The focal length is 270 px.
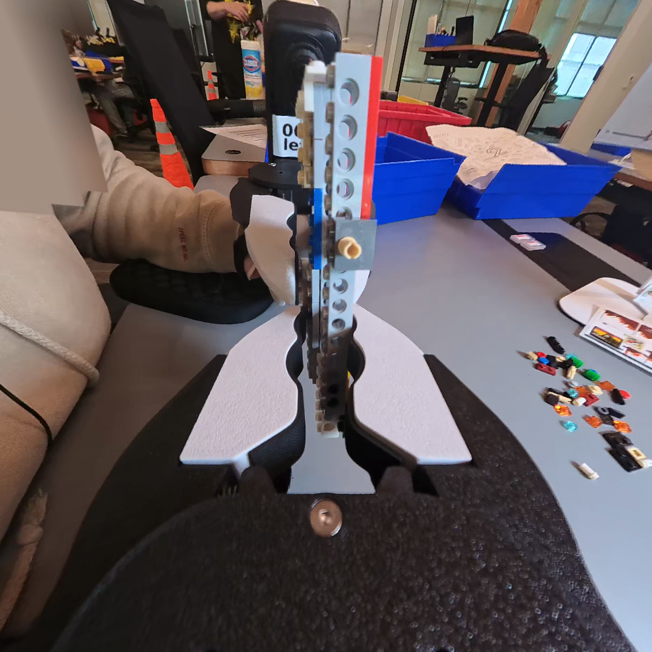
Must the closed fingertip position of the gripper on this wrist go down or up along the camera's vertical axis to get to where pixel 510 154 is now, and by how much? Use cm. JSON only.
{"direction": "up", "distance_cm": 34.4}

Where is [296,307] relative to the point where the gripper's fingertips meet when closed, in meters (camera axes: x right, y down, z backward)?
(-0.013, 0.000, 0.023)

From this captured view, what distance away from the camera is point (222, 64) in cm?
201.0

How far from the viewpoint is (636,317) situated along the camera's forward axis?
1.108ft

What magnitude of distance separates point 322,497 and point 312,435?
16.0cm

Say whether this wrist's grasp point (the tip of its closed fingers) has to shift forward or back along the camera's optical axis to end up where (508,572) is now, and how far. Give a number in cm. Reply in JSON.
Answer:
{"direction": "back", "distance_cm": 10.1}

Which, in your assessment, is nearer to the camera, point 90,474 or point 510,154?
point 90,474

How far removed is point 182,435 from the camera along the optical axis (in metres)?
0.068

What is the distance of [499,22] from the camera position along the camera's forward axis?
16.240 ft

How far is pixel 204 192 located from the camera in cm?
29.2

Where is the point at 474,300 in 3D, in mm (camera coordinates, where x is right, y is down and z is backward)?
(188, -33, -347)

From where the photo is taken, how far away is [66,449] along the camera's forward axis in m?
0.183

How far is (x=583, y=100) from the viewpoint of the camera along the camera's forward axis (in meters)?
3.605

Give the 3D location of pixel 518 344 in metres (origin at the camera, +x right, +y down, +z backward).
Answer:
(0.206, 0.020, -0.293)

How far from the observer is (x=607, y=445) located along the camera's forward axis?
218 millimetres

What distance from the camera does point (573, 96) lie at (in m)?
4.583

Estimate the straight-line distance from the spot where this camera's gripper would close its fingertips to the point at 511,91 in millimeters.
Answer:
5286

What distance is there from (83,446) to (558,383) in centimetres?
39.2

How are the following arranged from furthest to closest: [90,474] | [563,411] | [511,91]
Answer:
[511,91]
[563,411]
[90,474]

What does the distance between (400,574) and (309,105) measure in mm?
110

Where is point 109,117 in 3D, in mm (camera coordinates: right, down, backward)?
(-2584, -2483, -3260)

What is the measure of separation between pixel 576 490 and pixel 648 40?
226.28 inches

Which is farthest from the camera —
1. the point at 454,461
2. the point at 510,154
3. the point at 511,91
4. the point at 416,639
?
the point at 511,91

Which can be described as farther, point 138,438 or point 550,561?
point 138,438

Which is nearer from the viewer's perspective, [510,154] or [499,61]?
[510,154]

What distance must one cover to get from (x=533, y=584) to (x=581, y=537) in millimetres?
204

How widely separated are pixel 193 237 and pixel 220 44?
2.592m
